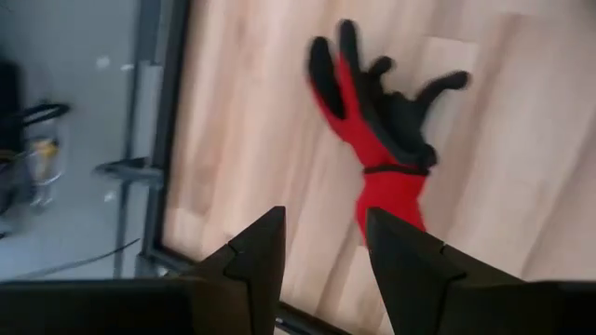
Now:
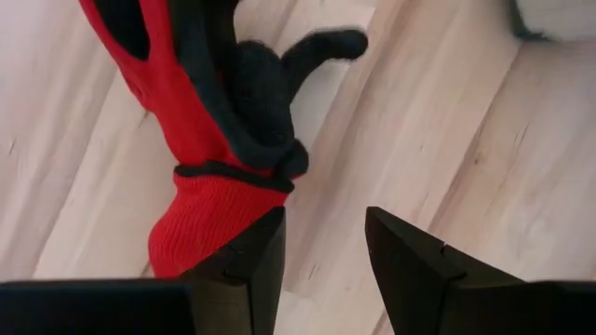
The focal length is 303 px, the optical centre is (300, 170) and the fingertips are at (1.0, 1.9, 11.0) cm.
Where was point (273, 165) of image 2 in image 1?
[415, 162]
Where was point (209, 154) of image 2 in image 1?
[381, 160]
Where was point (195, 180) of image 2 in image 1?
[374, 174]
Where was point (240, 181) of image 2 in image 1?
[399, 172]
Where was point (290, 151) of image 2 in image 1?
[424, 152]
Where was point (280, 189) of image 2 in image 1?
[421, 174]
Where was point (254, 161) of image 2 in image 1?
[404, 161]
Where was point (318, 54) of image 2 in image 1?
[436, 90]
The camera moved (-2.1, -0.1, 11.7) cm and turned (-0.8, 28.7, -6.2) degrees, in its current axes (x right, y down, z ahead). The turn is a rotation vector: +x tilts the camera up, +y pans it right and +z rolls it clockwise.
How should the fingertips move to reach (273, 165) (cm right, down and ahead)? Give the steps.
Match in image 1: (415, 162)
Lens distortion: small, but the shift is too small to rely on once the turn is undone
Estimated depth ≈ 11.9 cm
Right of the camera = (x − centre x) × depth / focal length = (273 − 300) × 11.9 / 303 = -1.1 cm
Down from the camera = (y − centre y) × depth / focal length = (165 − 170) × 11.9 / 303 = -0.2 cm
Offset = (right, down, depth) − fingertips = (-1.1, -0.2, 11.9) − (1.0, 1.9, 11.0) = (-2.1, -2.1, 0.9) cm
Would the fingertips close on that exact spot? no
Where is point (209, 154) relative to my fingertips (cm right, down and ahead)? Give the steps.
Match in image 1: (381, 160)
Lens distortion: small, but the shift is too small to rely on once the turn is undone
Estimated depth ≈ 11.7 cm
Right of the camera = (x − centre x) × depth / focal length = (209 − 300) × 11.7 / 303 = -3.5 cm
Down from the camera = (y − centre y) × depth / focal length = (154 − 170) × 11.7 / 303 = -0.6 cm
Offset = (right, down, depth) − fingertips = (-3.5, -0.6, 11.7) − (1.0, 1.9, 11.0) = (-4.5, -2.5, 0.7) cm
Would the fingertips close on that exact spot? no
